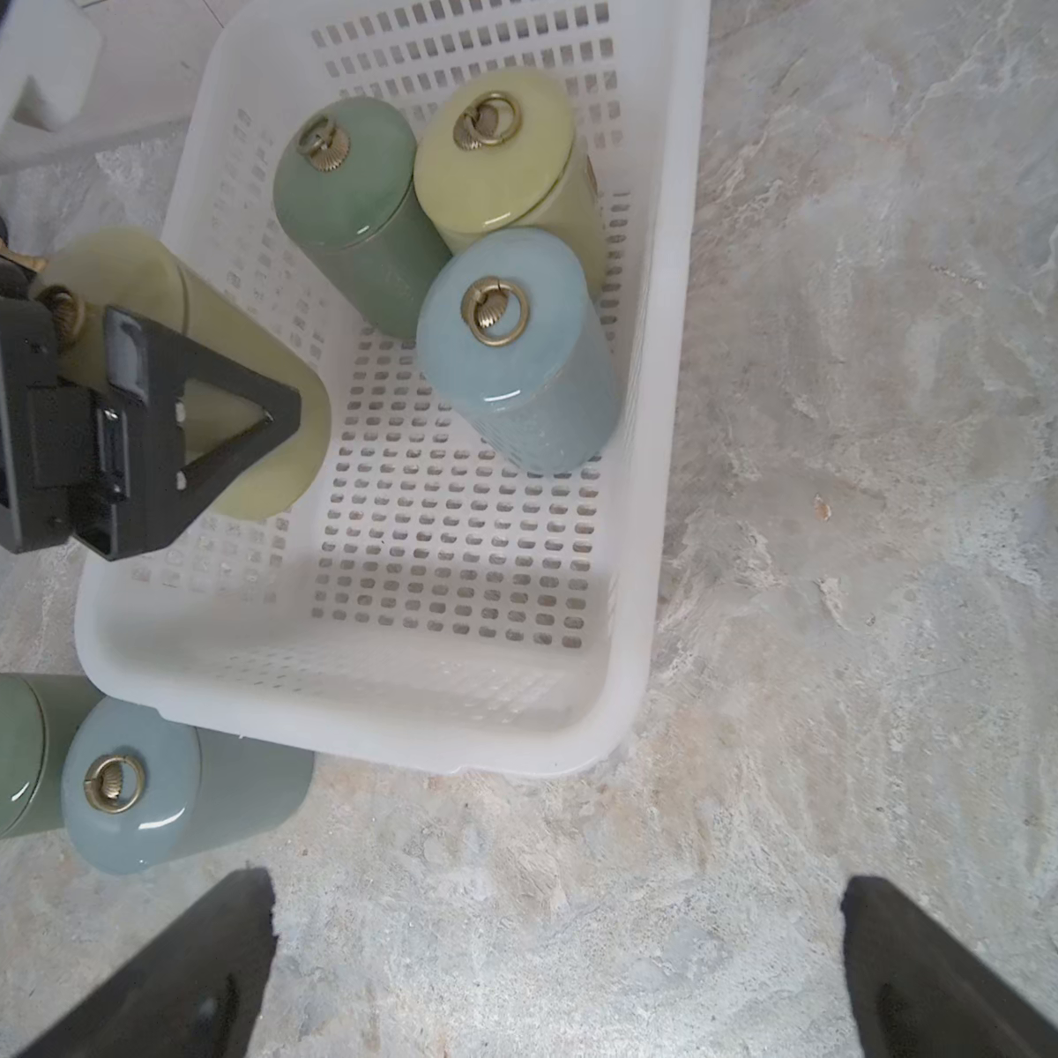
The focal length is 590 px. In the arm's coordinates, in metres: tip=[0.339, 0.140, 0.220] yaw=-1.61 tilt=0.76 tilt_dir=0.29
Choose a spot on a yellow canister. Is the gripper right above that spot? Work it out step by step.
Yellow canister: pixel (146, 275)
Spot straight below the gripper: (684, 778)
Gap right in the picture ≈ -0.150 m
Gap up in the picture ≈ 0.156 m
Picture right, in the arm's axes = (cos(yaw), sin(yaw)) = (cos(-1.61), sin(-1.61)) = (-0.039, -0.999)
Picture up, in the arm's axes = (-sin(yaw), cos(yaw)) = (0.999, -0.039)
Move = gap right · picture right + gap up · picture up = -0.150 · (-0.039, -0.999) + 0.156 · (0.999, -0.039) = (0.162, 0.144) m
Goal = tip + move = (0.339, 0.140) + (0.162, 0.144) = (0.501, 0.284) m
Distance to move = √(0.162² + 0.144²) = 0.217 m
Lined up (within 0.02 m)? 0.217 ≥ 0.02, so no
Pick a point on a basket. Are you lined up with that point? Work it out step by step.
Basket: pixel (666, 383)
Spot straight below the gripper: (684, 778)
Gap right in the picture ≈ 0.010 m, ignoring height (the point only appears left of the landing spot because of the viewpoint)
Gap up in the picture ≈ 0.135 m
Picture right, in the arm's axes = (cos(yaw), sin(yaw)) = (cos(-1.61), sin(-1.61)) = (-0.039, -0.999)
Picture up, in the arm's axes = (-sin(yaw), cos(yaw)) = (0.999, -0.039)
Move = gap right · picture right + gap up · picture up = 0.010 · (-0.039, -0.999) + 0.135 · (0.999, -0.039) = (0.134, -0.015) m
Goal = tip + move = (0.339, 0.140) + (0.134, -0.015) = (0.473, 0.125) m
Distance to move = √(0.134² + (-0.015)²) = 0.135 m
Lined up (within 0.02 m)? 0.135 ≥ 0.02, so no
